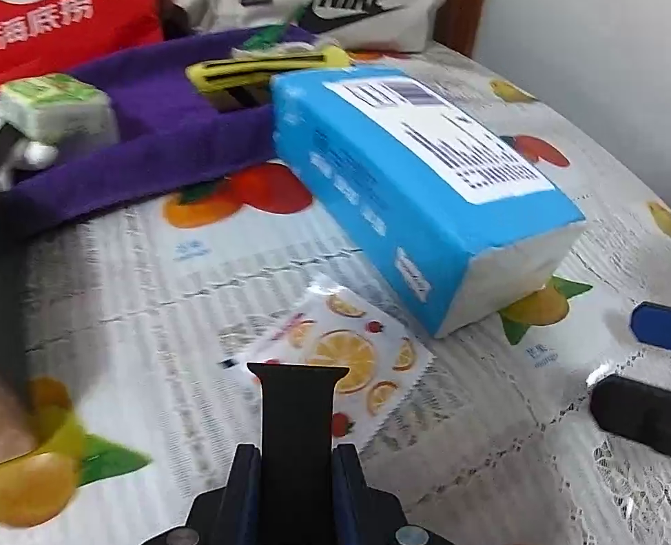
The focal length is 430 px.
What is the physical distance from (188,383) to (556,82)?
66.8 centimetres

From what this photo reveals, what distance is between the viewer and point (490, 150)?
0.622 ft

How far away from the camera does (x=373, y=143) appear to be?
6.94 inches

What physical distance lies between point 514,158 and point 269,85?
163 mm

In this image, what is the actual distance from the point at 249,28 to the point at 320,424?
15.94 inches

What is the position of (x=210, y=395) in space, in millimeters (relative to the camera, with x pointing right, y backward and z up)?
(-46, -148, -45)

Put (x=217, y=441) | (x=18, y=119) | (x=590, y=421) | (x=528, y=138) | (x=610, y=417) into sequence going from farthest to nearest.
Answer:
(x=528, y=138), (x=18, y=119), (x=590, y=421), (x=217, y=441), (x=610, y=417)

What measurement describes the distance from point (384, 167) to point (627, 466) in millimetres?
172

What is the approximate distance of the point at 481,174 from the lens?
0.556ft

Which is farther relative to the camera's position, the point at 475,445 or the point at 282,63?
the point at 282,63

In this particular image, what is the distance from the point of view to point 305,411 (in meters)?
0.124

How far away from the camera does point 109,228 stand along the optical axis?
204mm

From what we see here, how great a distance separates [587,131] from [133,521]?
693mm

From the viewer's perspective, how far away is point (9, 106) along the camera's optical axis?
18.9 centimetres

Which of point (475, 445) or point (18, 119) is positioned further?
point (18, 119)

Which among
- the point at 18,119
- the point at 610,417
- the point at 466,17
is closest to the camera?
the point at 610,417

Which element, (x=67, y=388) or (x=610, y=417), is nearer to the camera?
(x=610, y=417)

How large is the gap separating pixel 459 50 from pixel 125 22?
1.845 ft

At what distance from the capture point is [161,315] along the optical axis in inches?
6.72

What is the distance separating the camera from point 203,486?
0.123 meters

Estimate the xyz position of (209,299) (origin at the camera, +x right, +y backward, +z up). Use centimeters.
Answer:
(-5.5, -18.0, -1.1)

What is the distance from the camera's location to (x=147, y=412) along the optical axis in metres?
0.139

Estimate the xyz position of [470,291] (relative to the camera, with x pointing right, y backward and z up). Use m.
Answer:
(0.051, -0.156, -0.006)
